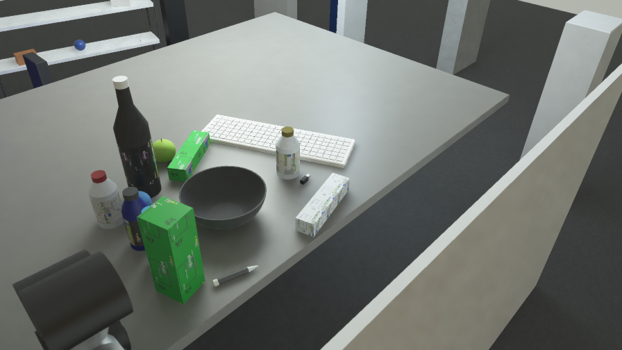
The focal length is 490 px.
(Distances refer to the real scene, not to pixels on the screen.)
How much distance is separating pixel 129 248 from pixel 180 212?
272 mm

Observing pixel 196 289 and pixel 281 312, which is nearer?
pixel 196 289

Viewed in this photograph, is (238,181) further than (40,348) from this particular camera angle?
Yes

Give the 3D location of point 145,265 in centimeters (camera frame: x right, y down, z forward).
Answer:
(-34.4, 18.8, 102.2)

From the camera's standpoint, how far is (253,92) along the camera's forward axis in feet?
5.411

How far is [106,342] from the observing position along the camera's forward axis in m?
0.739

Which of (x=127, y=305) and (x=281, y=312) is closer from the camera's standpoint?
(x=127, y=305)

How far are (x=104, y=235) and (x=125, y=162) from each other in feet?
0.564

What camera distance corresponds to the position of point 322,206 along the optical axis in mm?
1126

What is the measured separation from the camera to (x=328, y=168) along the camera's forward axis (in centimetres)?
131.0

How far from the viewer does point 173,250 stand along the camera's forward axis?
86.1cm

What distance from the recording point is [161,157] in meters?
1.282

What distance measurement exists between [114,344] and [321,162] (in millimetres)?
721

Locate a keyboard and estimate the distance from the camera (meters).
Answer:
(269, 135), 1.404 meters

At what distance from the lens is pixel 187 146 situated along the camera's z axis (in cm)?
131.0

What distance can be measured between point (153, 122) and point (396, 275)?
3.654ft

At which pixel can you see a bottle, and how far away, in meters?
[287, 154], 1.220 meters

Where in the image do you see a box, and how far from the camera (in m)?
(172, 248), 0.856 m

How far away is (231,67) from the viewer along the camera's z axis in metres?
1.798

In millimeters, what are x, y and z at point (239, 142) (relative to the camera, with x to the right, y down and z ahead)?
(-201, -90, 1375)
